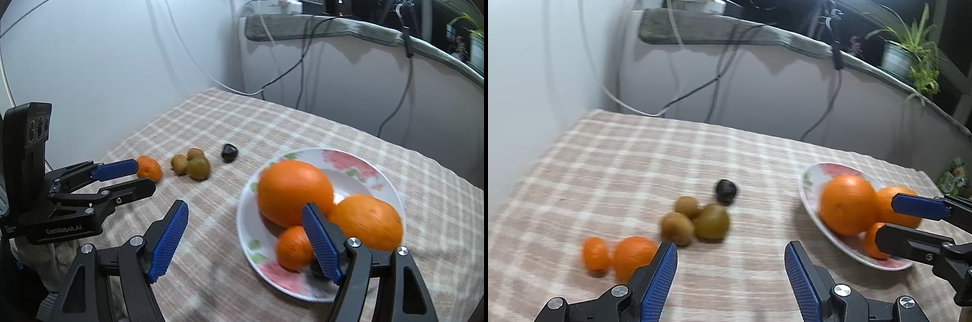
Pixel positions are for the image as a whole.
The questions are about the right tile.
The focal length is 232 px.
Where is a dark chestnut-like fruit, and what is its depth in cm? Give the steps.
Location: (726, 191)
Edge pixels: (714, 188), (736, 197)
Size in pixels = sqrt((736 - 714)^2 + (197 - 188)^2) = 24 px
True size: about 2.4 cm
Distance from the camera = focal length * true size / size in pixels = 232 * 2.4 / 24 = 23.2 cm
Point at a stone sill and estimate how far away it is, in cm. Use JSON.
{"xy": [773, 36], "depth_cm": 40.8}
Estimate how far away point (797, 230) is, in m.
0.236
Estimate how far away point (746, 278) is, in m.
0.178
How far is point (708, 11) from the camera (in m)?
0.385
